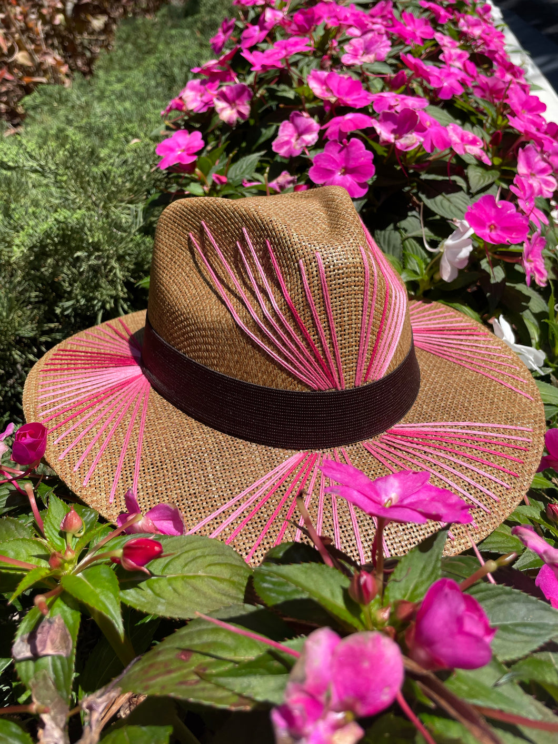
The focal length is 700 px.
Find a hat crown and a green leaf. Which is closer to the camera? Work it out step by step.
Hat crown: at (277, 291), depth ~ 46.4 cm
Green leaf: at (193, 664), depth ~ 30.5 cm
Depths: 30.5 < 46.4
Closer: green leaf
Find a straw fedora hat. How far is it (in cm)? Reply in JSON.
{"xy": [284, 384], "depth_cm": 46.8}
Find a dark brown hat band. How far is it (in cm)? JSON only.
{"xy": [276, 403], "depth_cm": 46.7}
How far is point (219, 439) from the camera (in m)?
0.490
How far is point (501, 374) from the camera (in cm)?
57.4
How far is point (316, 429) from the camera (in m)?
0.471
